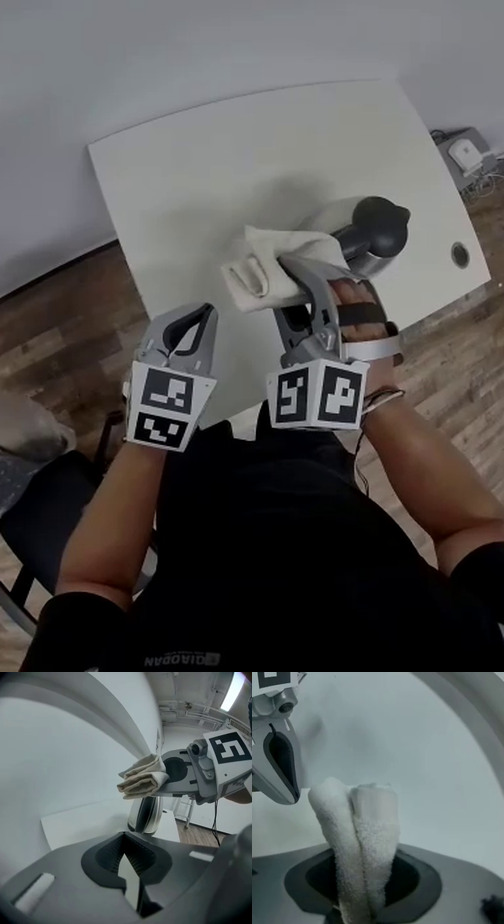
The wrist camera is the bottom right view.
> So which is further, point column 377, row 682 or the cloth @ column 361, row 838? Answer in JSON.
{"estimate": "point column 377, row 682"}
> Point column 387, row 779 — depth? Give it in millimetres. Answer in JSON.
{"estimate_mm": 501}
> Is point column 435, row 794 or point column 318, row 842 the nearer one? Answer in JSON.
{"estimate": "point column 318, row 842"}
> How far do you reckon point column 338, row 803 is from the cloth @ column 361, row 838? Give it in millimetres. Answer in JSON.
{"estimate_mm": 29}
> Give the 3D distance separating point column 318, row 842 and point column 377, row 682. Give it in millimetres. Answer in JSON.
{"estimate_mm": 783}
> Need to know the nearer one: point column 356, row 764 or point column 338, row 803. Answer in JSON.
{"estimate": "point column 338, row 803"}
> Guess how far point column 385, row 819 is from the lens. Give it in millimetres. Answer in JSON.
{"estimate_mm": 73}
